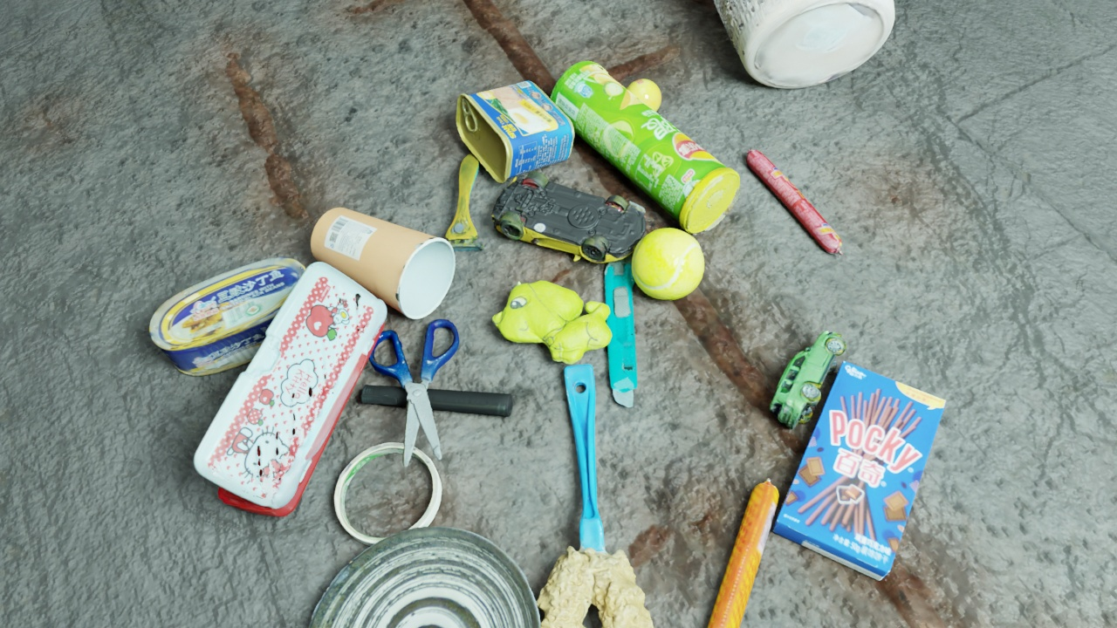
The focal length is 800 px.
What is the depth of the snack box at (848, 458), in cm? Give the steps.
Edge pixels: (902, 383), (827, 557)
Physical span across the view ≈ 14.9 cm
Span in the image = √((902 − 827)² + (557 − 383)²) = 189 px
Distance from the camera = focal length × physical span / span in the image = 800 × 14.9 / 189 = 63.1 cm
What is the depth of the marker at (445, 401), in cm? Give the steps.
Edge pixels: (359, 391), (513, 405)
Physical span across the view ≈ 13.3 cm
Span in the image = √((513 − 359)² + (405 − 391)²) = 155 px
Distance from the camera = focal length × physical span / span in the image = 800 × 13.3 / 155 = 68.6 cm
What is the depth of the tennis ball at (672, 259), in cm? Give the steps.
Edge pixels: (631, 263), (705, 263)
Physical span across the view ≈ 6.6 cm
Span in the image = 705 − 631 = 74 px
Distance from the camera = focal length × physical span / span in the image = 800 × 6.6 / 74 = 71.4 cm
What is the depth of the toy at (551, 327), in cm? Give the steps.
Edge pixels: (507, 301), (609, 343)
Physical span across the view ≈ 9.9 cm
Span in the image = √((609 − 507)² + (343 − 301)²) = 110 px
Distance from the camera = focal length × physical span / span in the image = 800 × 9.9 / 110 = 72.0 cm
